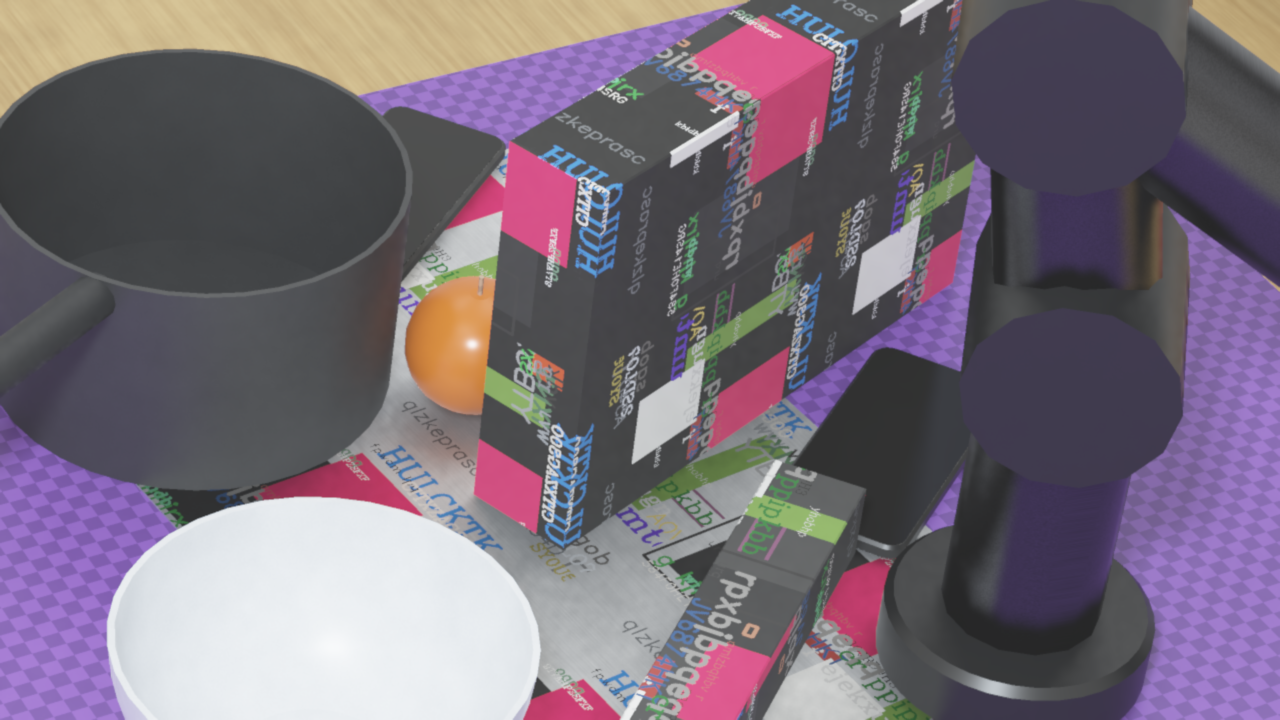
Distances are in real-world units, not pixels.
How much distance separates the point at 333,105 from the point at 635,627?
1.016 ft

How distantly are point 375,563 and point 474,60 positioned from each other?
5.979ft

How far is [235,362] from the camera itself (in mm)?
1979

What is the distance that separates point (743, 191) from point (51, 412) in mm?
338

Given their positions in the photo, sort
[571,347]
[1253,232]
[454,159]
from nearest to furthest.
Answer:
[1253,232] → [571,347] → [454,159]

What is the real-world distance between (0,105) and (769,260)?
1654mm

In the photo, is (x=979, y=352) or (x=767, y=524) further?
(x=767, y=524)

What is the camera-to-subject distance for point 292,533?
1909 mm

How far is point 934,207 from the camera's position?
2.156m

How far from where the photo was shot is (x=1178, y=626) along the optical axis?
6.628 ft

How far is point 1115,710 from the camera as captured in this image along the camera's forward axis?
76.67 inches

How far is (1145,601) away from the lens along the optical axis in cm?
197.6

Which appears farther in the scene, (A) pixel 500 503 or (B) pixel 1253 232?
(A) pixel 500 503

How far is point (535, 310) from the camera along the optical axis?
195.5 cm

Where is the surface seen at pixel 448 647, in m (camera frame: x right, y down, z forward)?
(-0.084, 0.126, 1.905)

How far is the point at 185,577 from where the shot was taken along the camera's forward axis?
6.193 feet

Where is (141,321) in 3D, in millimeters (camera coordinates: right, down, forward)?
(-225, -17, 1962)
